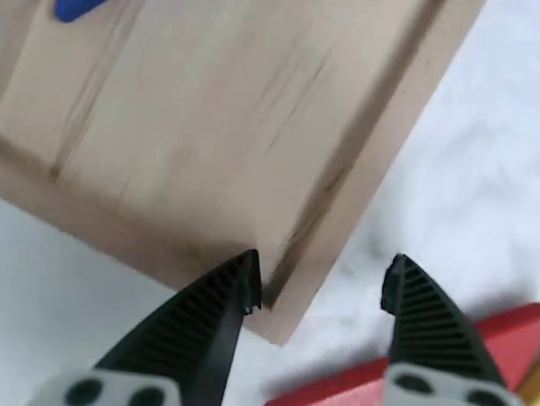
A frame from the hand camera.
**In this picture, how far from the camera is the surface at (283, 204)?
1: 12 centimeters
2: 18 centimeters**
1

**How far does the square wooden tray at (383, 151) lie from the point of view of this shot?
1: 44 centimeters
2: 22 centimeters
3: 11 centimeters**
3

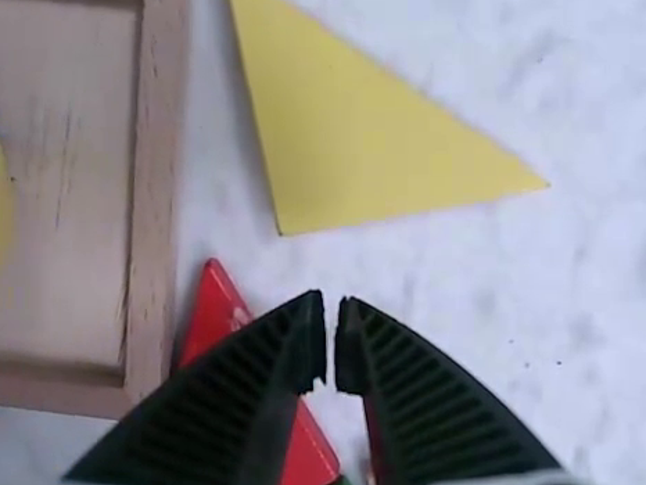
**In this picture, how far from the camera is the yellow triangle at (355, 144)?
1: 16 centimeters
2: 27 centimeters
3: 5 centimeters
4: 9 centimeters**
1

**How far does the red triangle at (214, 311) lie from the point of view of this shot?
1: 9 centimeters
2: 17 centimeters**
2

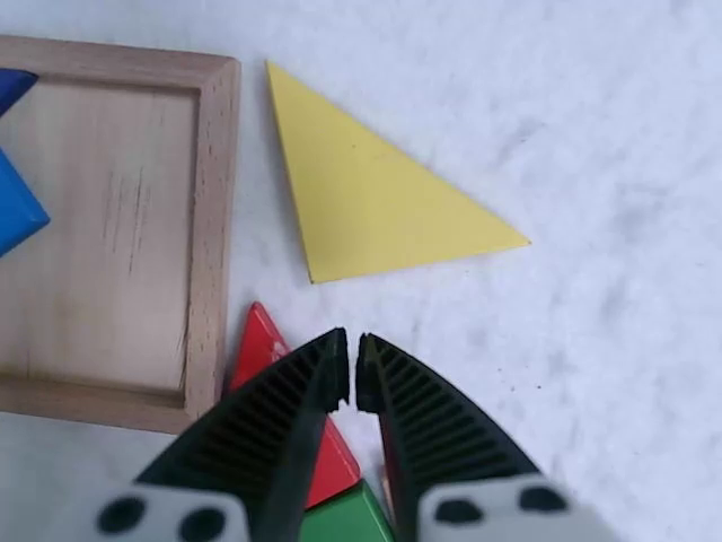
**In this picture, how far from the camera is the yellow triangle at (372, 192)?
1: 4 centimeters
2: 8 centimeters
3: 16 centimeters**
3

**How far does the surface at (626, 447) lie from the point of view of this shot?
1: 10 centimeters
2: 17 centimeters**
2

